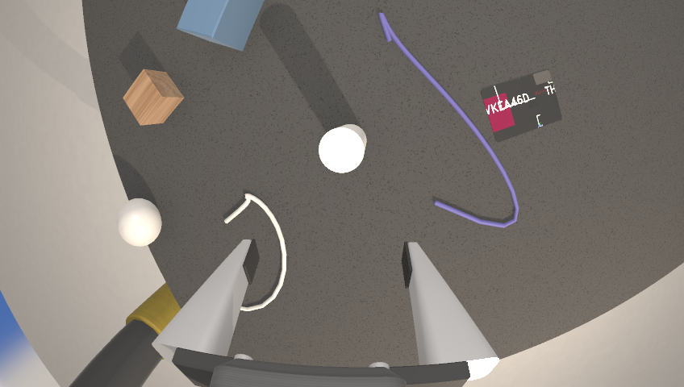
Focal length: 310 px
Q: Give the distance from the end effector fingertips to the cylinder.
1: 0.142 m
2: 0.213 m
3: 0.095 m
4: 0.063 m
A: 3
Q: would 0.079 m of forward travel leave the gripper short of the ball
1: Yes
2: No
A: 1
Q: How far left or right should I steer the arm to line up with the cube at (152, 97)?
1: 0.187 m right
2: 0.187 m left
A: 2
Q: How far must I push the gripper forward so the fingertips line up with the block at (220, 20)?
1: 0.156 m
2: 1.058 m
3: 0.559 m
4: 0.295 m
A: 1
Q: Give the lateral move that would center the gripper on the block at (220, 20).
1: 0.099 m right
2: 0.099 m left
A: 2
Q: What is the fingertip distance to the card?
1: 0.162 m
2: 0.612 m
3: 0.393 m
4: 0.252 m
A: 4
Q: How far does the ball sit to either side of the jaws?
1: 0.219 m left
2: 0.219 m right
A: 1
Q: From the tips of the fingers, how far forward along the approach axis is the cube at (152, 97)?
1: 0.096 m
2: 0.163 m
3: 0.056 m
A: 2
